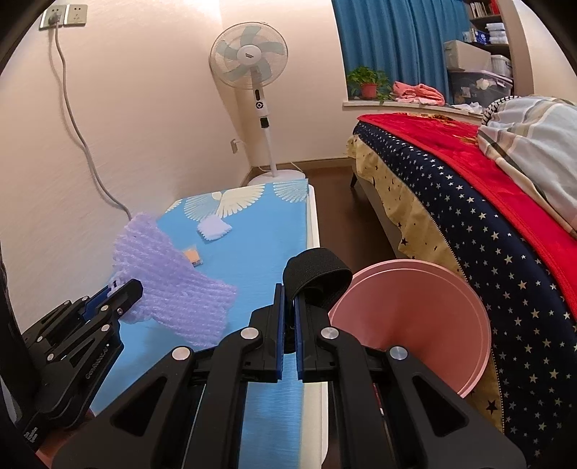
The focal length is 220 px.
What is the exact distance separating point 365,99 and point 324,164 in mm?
663

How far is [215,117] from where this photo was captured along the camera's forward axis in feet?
3.385

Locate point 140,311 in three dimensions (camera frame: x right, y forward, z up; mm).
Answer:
(-134, 161, -68)

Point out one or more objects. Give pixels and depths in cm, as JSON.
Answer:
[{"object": "black strap", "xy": [317, 274], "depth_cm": 11.1}, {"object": "pink bin", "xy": [415, 307], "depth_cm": 34.4}]

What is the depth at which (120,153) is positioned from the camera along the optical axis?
1.414 feet

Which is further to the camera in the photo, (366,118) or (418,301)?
(366,118)

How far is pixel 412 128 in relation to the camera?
57.3 centimetres

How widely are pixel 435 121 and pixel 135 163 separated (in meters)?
1.164

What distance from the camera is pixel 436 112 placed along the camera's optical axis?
1211mm

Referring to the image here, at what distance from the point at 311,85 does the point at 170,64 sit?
98.4 centimetres

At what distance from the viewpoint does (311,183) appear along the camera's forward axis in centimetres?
146.5

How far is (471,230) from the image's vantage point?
0.246 meters

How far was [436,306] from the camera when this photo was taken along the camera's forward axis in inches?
12.10

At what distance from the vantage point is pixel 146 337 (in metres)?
0.279

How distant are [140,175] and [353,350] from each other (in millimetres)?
672

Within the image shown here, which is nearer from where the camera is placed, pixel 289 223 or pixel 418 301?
pixel 418 301

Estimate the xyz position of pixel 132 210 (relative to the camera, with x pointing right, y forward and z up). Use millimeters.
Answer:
(-422, 492, 72)

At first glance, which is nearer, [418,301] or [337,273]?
[337,273]
